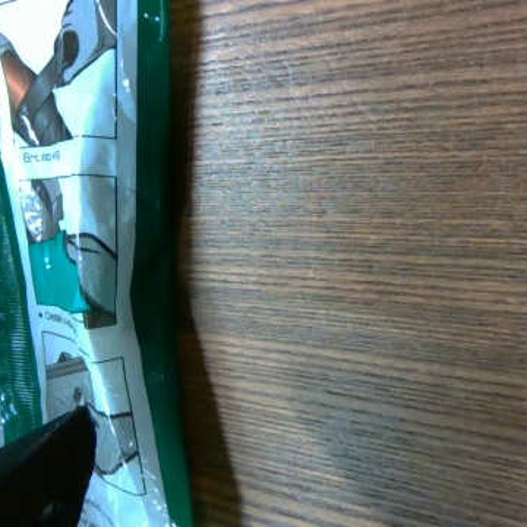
Q1. Which way, and how far, should the hand shift sideways to be centered on the packet?
A1. left 87 millimetres

Q2. Determine if the end effector, advanced 100 millimetres along its pointing direction, would still be short of the packet.
A2. no

Q3. In the picture from the camera on the wrist, what's the up/down difference between the packet and the gripper's direction line?
A3. up 59 millimetres

